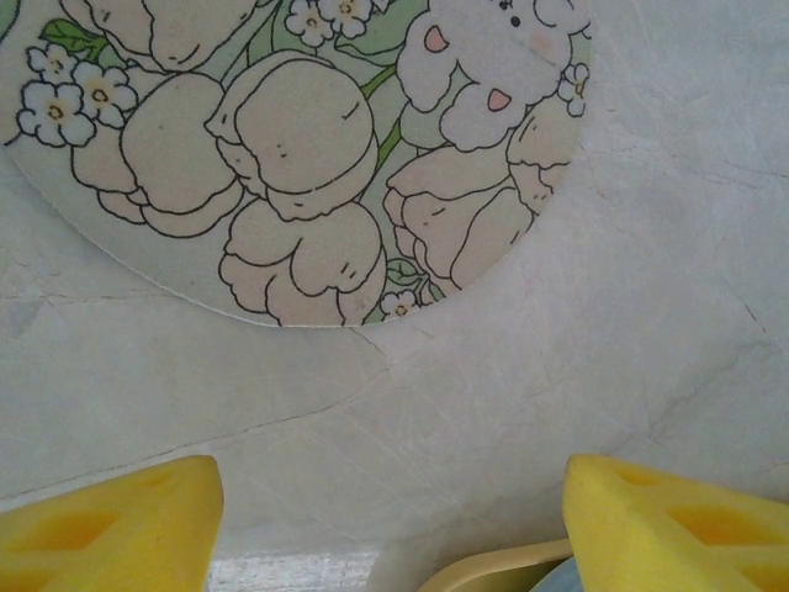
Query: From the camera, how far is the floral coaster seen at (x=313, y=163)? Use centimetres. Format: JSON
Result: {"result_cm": 14.2}
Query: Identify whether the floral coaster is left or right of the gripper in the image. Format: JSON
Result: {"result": "left"}
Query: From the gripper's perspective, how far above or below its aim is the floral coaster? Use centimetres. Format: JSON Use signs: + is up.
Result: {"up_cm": 4.5}
